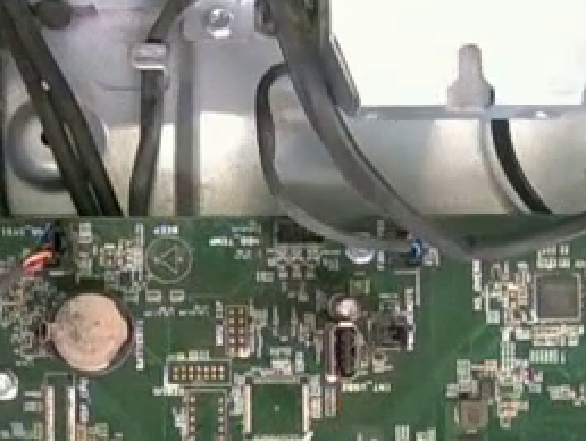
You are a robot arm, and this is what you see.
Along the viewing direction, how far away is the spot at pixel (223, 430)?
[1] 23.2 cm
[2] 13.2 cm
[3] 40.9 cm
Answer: [1] 23.2 cm
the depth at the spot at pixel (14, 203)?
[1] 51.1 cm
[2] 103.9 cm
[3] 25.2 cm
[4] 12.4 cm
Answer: [3] 25.2 cm
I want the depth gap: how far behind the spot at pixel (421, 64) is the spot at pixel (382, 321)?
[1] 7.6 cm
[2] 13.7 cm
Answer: [1] 7.6 cm
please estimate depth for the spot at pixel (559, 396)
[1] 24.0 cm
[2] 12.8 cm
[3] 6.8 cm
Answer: [1] 24.0 cm
